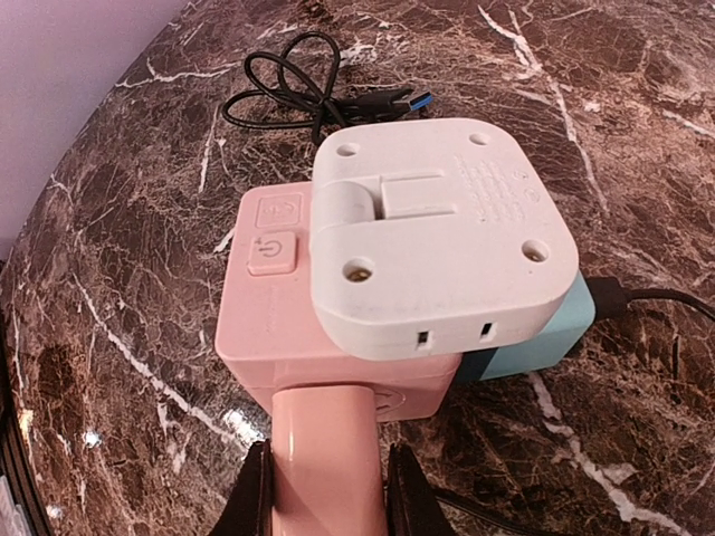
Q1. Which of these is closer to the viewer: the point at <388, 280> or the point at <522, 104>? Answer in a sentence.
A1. That would be the point at <388, 280>.

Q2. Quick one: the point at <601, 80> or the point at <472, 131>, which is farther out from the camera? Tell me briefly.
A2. Probably the point at <601, 80>.

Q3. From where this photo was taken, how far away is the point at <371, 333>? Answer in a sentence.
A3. The camera is 68mm from the point at <371, 333>.

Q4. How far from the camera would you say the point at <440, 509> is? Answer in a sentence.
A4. I'd say 63mm.

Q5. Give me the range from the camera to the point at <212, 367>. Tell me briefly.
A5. Close to 193mm.

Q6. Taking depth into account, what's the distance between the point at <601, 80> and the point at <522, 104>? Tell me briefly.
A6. Approximately 50mm.

